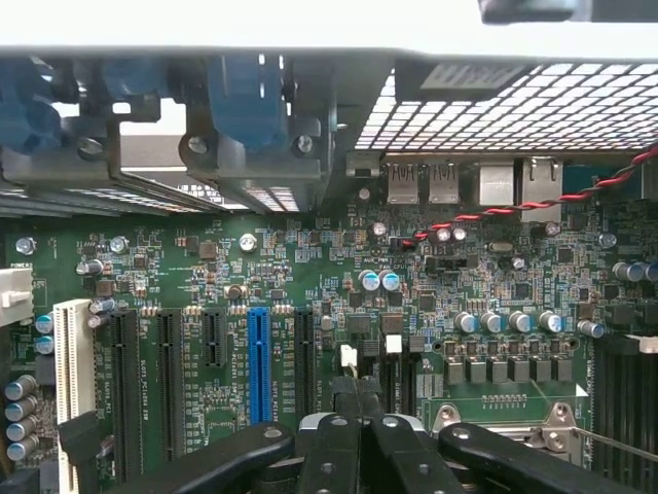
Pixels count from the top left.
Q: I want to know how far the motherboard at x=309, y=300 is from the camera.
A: 0.188 m
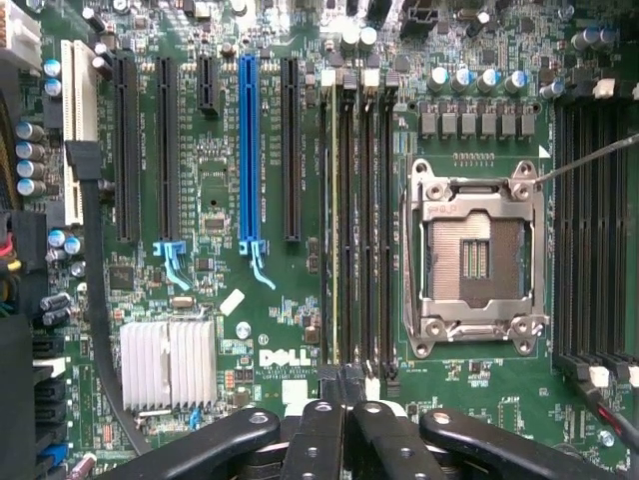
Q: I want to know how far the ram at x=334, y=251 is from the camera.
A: 0.198 m
